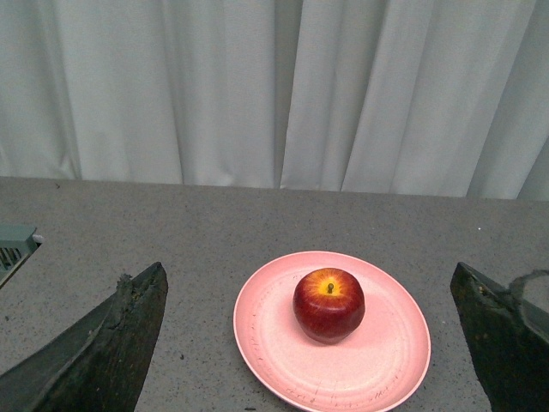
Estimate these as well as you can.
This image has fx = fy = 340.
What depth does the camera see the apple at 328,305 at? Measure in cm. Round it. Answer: I'd say 36 centimetres.
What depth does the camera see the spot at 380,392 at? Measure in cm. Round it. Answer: I'd say 35 centimetres.
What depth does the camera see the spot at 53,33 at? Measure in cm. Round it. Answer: I'd say 56 centimetres.
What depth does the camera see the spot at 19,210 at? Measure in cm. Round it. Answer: I'd say 61 centimetres.
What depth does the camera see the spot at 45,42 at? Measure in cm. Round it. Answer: I'd say 58 centimetres.
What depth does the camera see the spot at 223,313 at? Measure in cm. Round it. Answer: I'd say 43 centimetres.
